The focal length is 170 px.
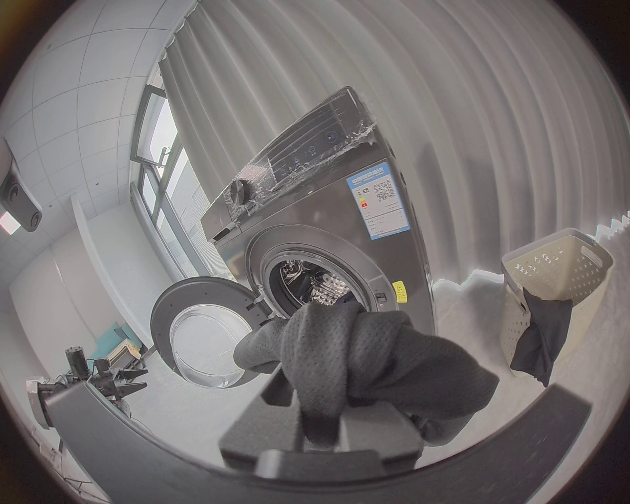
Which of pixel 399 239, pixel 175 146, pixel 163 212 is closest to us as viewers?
pixel 399 239

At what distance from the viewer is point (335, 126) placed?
21.4 centimetres

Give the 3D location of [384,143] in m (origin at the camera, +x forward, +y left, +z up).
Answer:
(0.210, -0.098, 0.154)

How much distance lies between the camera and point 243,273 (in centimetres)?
54.2

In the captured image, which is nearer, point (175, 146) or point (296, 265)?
point (296, 265)

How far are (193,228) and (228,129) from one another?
186.7cm

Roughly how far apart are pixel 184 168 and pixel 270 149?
7.174ft

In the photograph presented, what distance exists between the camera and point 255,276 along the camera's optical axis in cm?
52.9

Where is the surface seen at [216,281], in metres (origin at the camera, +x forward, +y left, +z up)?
(0.486, 0.310, -0.093)

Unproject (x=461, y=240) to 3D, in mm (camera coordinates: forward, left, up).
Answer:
(658, -694, 54)

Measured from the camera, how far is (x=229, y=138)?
2.878 feet

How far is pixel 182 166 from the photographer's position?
1623 mm

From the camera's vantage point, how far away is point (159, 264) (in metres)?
2.891

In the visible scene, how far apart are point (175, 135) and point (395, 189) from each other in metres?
2.382

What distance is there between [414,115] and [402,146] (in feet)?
0.491

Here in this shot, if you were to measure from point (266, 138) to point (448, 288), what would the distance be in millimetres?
1282

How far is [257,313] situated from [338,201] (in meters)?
0.449

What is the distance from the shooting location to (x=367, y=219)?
0.269m

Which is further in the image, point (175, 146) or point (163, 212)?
point (163, 212)

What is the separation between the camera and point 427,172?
2.032ft

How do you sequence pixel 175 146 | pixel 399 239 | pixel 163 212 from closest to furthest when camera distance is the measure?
1. pixel 399 239
2. pixel 175 146
3. pixel 163 212

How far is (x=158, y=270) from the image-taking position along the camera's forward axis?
112.66 inches

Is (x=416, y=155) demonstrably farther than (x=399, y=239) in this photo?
Yes
